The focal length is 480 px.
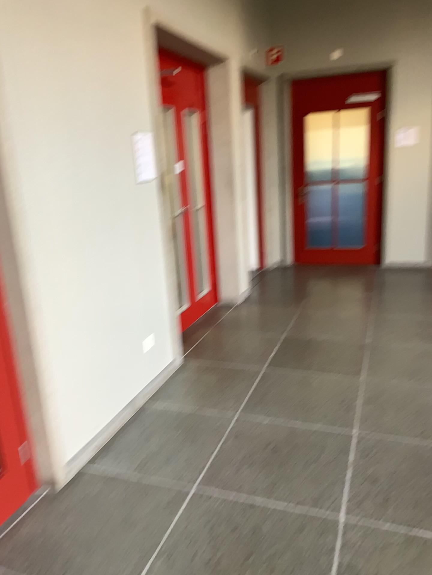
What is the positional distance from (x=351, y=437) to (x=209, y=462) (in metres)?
0.80

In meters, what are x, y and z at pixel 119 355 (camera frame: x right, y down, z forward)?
(-0.60, 0.42, 2.94)

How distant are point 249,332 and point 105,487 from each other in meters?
2.23

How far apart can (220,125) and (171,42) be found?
1258mm

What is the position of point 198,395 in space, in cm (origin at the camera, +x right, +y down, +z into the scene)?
(-13, 74, 324)

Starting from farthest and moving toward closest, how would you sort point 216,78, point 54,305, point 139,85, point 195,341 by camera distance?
point 216,78 > point 195,341 > point 139,85 > point 54,305

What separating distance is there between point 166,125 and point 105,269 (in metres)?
1.75

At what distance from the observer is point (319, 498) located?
2197 mm

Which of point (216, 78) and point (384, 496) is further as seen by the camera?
point (216, 78)

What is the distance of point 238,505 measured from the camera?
218 centimetres

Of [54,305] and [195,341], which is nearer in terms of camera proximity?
[54,305]

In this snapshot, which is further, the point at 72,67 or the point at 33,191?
the point at 72,67

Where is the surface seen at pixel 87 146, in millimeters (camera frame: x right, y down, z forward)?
(-692, -750, 2568)

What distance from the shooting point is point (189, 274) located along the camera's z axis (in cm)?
455

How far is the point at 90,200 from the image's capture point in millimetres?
2604

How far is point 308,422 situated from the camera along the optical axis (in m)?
2.82

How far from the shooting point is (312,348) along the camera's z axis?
389 centimetres

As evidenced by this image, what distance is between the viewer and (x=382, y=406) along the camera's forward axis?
2.94 meters

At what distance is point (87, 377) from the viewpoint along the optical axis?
2.64 meters

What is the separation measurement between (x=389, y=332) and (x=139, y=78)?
110 inches

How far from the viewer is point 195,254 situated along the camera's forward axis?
4707 mm

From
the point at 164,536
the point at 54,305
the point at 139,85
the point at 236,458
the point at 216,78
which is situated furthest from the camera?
the point at 216,78

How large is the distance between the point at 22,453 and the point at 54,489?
0.25 metres
